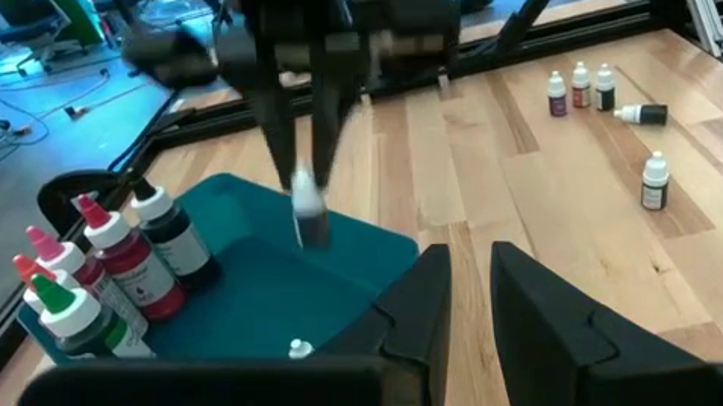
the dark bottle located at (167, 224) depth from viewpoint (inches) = 15.2
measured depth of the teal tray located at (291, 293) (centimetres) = 39.9
